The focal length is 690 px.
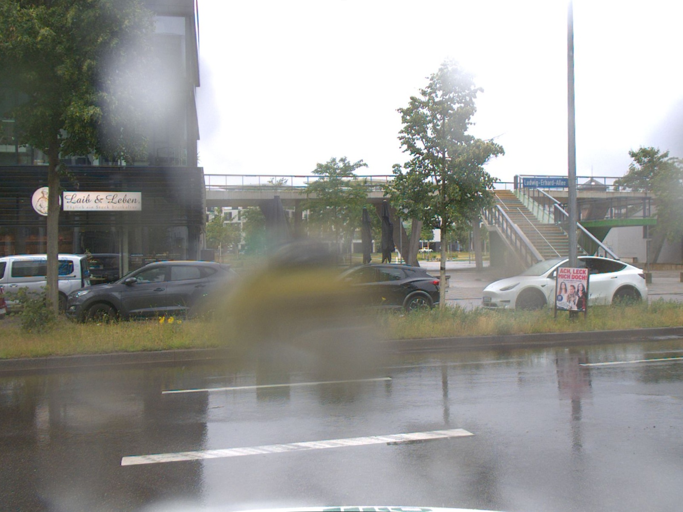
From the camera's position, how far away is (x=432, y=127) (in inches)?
652

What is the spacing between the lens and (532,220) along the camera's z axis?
45.6 meters

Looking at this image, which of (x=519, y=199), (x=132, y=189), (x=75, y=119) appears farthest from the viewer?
(x=519, y=199)

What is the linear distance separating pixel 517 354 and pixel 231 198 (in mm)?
41183

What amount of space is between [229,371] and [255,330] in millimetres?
1360

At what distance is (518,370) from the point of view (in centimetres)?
1349

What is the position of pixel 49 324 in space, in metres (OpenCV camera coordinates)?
(-6.05, 1.36, 14.26)

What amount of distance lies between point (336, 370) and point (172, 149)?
22.8 metres

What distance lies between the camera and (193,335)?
12.8 metres

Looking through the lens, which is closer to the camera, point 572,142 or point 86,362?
point 86,362

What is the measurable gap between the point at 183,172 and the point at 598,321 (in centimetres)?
1857

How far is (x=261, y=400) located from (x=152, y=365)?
188 inches

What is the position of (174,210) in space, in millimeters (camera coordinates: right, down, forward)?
(-6803, -1785, 28027)

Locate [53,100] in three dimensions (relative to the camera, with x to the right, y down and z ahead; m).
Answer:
(-5.54, -2.85, 13.25)

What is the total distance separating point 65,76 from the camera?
12324 mm

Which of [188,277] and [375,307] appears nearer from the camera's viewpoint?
[375,307]

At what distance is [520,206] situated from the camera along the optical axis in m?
49.8

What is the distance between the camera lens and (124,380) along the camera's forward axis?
38.7 feet

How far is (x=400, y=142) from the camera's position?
16.6 meters

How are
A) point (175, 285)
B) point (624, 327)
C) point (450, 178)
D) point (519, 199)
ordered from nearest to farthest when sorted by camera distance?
1. point (624, 327)
2. point (450, 178)
3. point (175, 285)
4. point (519, 199)

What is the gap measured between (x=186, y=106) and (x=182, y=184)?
4465mm

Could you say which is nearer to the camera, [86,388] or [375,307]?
[86,388]

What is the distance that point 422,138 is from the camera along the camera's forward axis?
1673 cm
